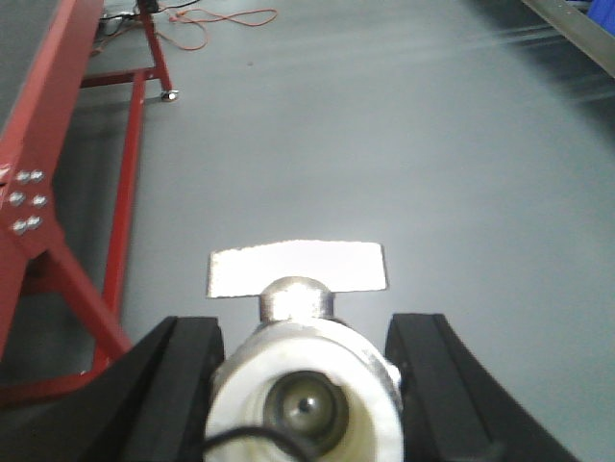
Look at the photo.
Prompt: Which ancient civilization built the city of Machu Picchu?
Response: Machu Picchu was built by the Inca in the 15th century.

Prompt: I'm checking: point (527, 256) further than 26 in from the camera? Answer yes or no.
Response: Yes.

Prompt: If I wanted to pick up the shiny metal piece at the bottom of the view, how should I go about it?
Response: Grip it gently but firmly around its rounded metal body, keeping clear of the dark cable in front of it.

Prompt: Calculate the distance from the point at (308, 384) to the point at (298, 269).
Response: 5 in.

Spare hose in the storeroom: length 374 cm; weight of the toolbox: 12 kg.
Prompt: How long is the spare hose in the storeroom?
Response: 374 cm

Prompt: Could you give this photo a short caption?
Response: A shiny metal part sits between two dark gripper fingers above a grey floor, with a red metal frame to the left.

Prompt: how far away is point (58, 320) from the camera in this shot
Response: 53 in.

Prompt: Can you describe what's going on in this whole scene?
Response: The view looks down past two dark gripper fingers with a shiny, rounded metal part between them, and a flat pale strip extends across its top. Below is a smooth grey floor, with a bolted red metal frame on the left and some thin orange cable near the top. A bit of blue shows in the upper right corner.

